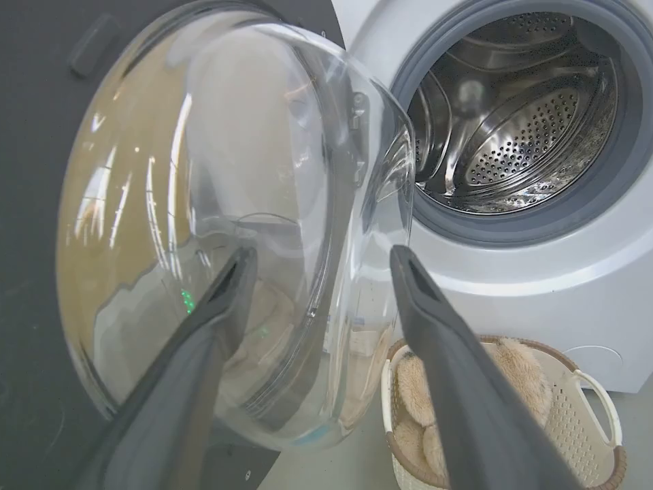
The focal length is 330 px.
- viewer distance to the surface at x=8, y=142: 4.1 in
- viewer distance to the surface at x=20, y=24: 4.0 in
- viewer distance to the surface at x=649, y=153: 15.0 in
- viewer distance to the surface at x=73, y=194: 4.9 in
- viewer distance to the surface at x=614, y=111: 15.8 in
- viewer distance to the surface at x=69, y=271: 5.0 in
